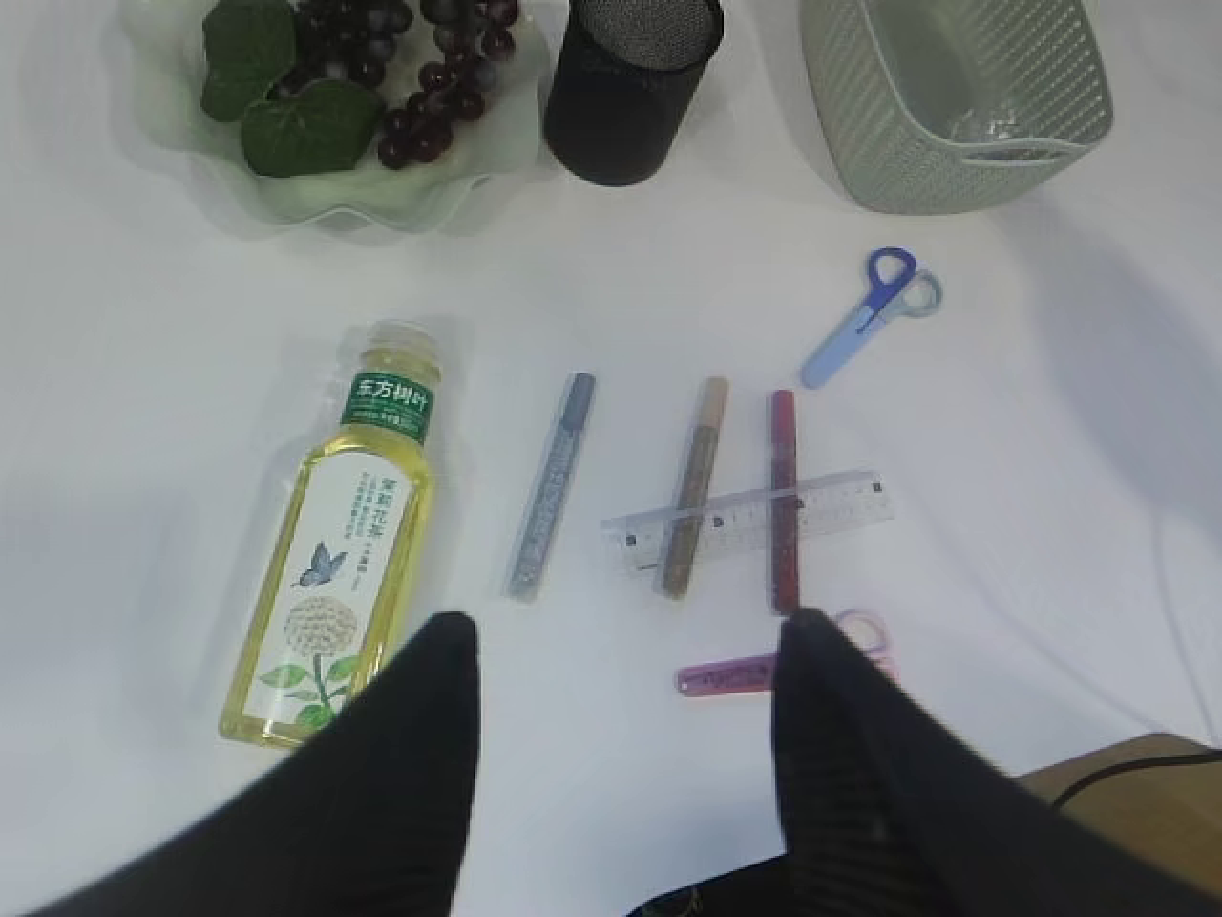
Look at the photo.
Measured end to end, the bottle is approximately 20 cm.
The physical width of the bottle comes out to 6 cm.
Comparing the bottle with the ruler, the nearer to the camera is the bottle.
